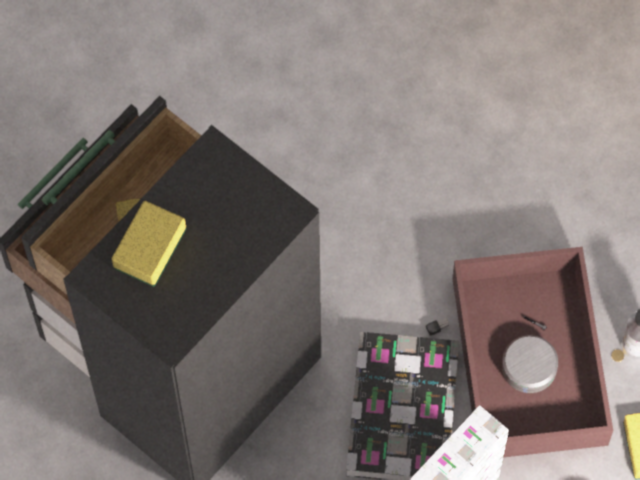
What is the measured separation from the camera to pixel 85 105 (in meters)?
4.08

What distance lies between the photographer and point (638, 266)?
3965 mm

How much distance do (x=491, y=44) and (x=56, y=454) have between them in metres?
0.97

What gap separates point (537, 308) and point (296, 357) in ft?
1.34

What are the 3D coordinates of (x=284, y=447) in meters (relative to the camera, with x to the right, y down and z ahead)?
(-0.054, 0.317, 3.855)

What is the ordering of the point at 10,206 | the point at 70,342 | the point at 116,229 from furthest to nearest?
the point at 10,206 → the point at 70,342 → the point at 116,229

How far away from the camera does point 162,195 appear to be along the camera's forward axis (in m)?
3.39

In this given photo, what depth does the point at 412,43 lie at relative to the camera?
13.503ft

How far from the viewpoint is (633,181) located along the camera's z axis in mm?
4020

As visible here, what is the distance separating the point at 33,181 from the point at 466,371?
757 millimetres

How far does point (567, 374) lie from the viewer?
3.89m

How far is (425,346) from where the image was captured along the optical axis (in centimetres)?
388.1

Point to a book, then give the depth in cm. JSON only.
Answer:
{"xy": [400, 404], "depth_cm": 384.6}

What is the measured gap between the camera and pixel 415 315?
3935mm

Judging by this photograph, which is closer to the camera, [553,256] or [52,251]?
[52,251]

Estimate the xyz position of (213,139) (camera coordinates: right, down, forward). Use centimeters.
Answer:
(-14.4, -13.6, 342.1)

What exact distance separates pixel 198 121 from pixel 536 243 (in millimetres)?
578

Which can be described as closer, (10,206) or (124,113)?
(124,113)
